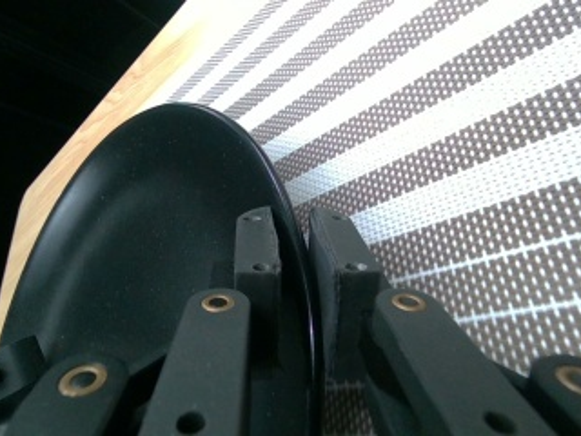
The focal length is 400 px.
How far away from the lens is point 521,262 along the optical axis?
92mm

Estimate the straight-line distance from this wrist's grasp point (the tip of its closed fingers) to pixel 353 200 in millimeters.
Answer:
27

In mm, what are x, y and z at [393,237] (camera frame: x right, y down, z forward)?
(29, 5, 114)

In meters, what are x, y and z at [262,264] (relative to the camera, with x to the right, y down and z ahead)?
(-0.005, 0.009, 0.074)

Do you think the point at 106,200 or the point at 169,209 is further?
the point at 106,200

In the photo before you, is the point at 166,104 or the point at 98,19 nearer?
the point at 166,104

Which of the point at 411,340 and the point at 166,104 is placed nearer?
the point at 411,340

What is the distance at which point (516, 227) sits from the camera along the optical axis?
9.4 cm

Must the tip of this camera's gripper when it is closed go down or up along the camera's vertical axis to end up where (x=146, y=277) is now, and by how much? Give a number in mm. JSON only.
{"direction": "down", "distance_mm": 21}

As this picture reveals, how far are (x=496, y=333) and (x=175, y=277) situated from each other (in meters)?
0.119

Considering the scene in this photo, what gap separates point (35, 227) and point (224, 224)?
14.33 inches

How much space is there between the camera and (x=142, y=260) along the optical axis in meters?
0.181

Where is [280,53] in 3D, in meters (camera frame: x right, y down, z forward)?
(-0.005, -0.072, 0.173)

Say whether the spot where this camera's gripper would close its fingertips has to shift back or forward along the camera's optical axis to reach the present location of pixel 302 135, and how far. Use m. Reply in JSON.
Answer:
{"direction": "forward", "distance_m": 0.038}

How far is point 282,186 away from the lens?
0.100 metres

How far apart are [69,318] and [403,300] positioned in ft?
0.644

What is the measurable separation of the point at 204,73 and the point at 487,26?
152 mm

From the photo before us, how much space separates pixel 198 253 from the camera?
155mm

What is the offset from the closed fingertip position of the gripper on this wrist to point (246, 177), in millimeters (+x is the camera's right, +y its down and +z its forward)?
(-14, -19, 12)

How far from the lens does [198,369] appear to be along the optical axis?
0.052 m

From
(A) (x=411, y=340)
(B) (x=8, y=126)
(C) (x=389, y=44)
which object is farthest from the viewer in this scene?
(B) (x=8, y=126)

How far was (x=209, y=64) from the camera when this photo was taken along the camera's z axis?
0.217 meters

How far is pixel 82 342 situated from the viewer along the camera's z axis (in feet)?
0.640

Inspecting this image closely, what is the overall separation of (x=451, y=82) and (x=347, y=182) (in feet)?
0.134

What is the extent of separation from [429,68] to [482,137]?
0.029 m

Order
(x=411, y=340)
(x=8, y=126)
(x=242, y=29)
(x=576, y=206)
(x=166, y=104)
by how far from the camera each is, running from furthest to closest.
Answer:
1. (x=8, y=126)
2. (x=242, y=29)
3. (x=166, y=104)
4. (x=576, y=206)
5. (x=411, y=340)

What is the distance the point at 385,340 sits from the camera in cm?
6.2
